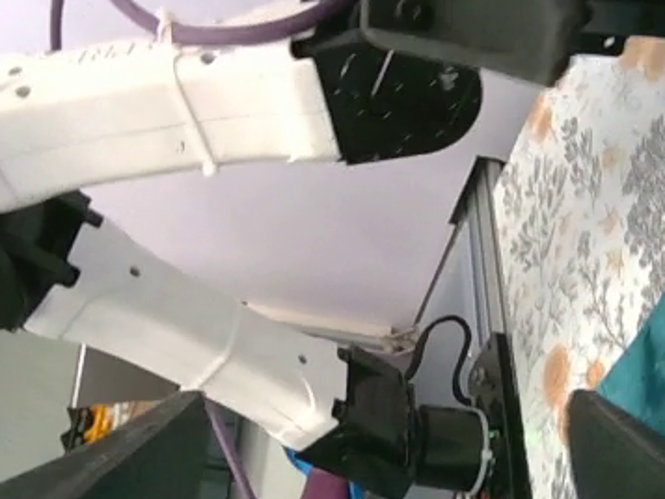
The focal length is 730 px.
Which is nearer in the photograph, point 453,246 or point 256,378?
point 256,378

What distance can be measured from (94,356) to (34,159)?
0.85m

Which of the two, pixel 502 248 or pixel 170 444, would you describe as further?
pixel 502 248

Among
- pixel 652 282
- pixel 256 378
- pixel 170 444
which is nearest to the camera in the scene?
pixel 170 444

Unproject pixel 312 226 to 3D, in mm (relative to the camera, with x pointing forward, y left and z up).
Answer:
(814, 21, 25)

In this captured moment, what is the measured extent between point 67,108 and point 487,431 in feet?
1.17

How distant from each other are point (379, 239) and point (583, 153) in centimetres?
35.2

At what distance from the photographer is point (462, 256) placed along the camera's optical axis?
0.76 m

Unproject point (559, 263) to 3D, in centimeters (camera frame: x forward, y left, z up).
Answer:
(49.8, -15.8, -1.0)

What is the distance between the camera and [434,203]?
2.552ft

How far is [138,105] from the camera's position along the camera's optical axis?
325 millimetres

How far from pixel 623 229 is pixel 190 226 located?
1.732ft

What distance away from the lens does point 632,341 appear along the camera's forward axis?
14.86 inches

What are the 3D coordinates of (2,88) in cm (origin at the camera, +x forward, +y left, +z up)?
(33.8, 14.4, 7.0)

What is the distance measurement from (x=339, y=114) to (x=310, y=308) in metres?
0.62

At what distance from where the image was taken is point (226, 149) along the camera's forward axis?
333 mm

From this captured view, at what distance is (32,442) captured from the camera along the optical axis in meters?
2.62

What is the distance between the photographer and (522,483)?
1.581 feet

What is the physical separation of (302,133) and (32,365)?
2.75 metres

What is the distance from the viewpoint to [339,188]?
773mm

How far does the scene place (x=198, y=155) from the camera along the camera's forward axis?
1.106 feet

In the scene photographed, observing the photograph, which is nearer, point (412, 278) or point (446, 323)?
point (446, 323)

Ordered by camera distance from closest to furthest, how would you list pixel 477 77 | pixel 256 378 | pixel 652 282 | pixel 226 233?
1. pixel 477 77
2. pixel 652 282
3. pixel 256 378
4. pixel 226 233
